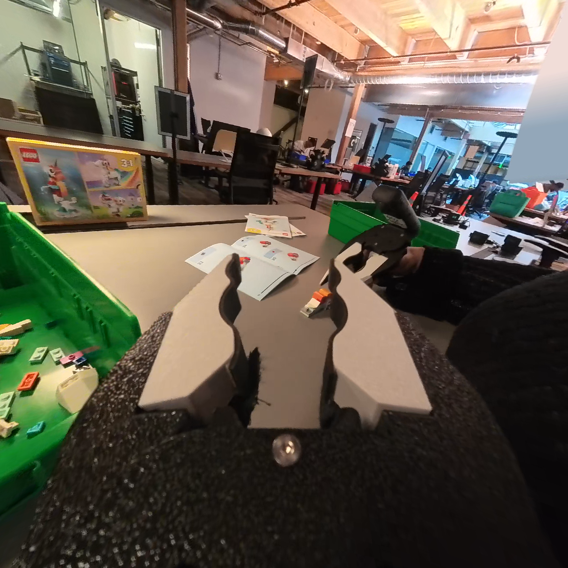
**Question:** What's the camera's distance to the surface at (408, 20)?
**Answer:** ~441.3 cm

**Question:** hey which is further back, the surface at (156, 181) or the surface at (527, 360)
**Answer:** The surface at (156, 181)

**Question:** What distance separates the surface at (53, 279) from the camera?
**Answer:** ~23.0 cm

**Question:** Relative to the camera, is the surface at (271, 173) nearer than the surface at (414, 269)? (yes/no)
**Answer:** No

